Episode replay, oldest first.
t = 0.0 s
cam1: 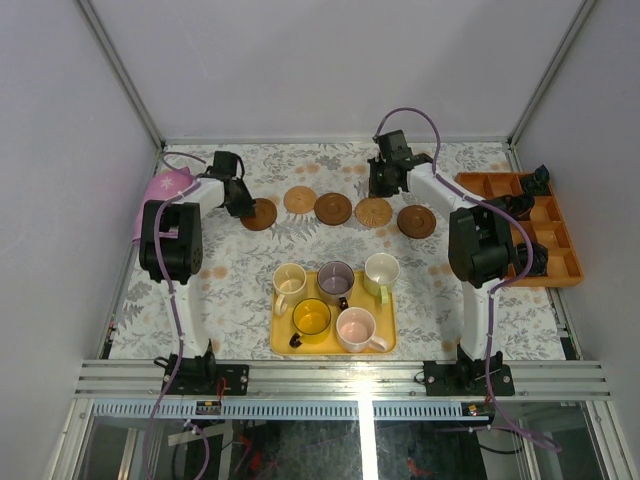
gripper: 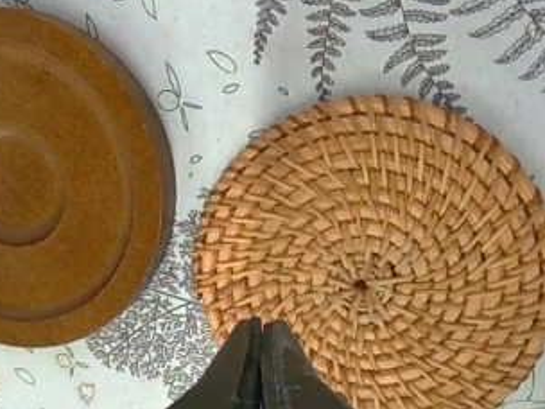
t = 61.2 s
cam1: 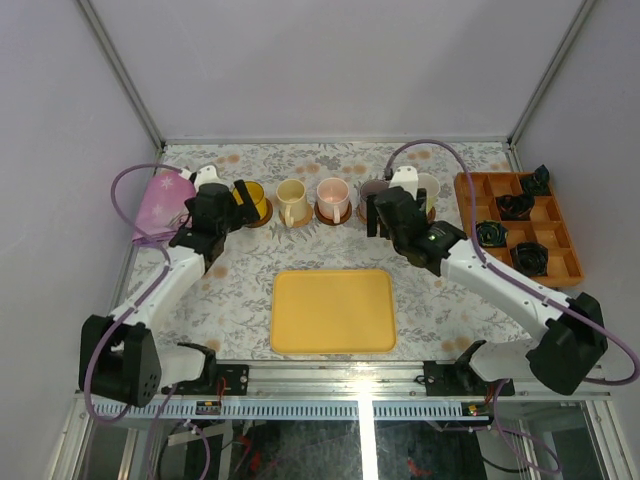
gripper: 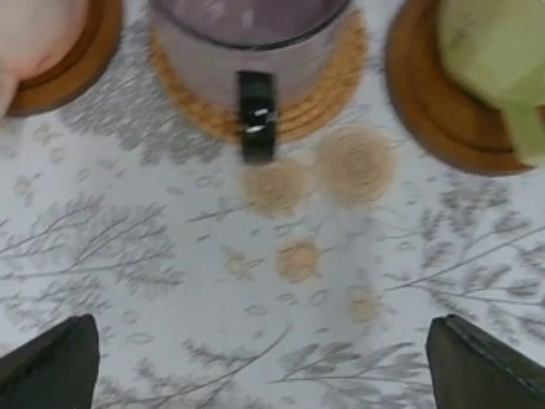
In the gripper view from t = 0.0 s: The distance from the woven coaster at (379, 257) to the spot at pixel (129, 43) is ten centimetres.
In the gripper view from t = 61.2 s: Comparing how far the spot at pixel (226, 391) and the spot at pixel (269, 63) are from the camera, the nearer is the spot at pixel (269, 63).
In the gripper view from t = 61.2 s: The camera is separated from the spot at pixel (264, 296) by thirty-three centimetres.
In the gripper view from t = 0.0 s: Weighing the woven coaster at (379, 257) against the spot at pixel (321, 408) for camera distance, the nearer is the spot at pixel (321, 408).
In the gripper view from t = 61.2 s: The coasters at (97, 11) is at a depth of thirty-five centimetres.
